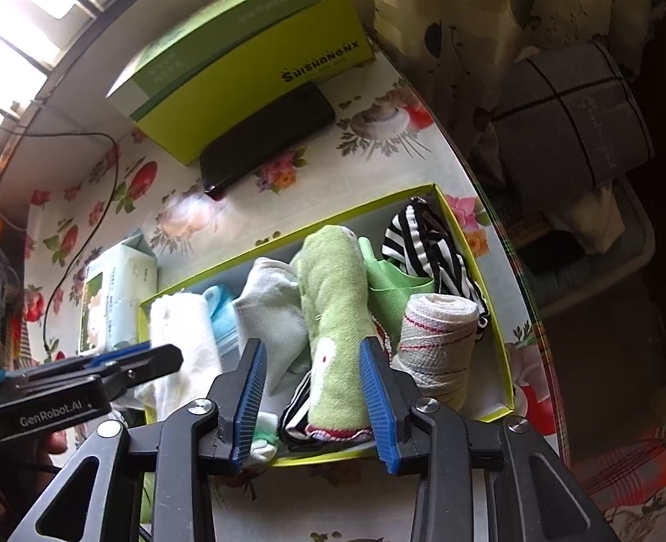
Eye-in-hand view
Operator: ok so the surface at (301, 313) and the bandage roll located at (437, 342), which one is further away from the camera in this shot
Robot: surface at (301, 313)
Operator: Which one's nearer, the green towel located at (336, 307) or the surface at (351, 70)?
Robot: green towel located at (336, 307)
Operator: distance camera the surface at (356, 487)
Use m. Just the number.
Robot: 0.182
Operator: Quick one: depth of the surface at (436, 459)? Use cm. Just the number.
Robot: 5.9
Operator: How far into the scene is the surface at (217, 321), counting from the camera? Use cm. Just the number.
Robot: 23.0
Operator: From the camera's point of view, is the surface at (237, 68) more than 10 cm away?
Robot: yes
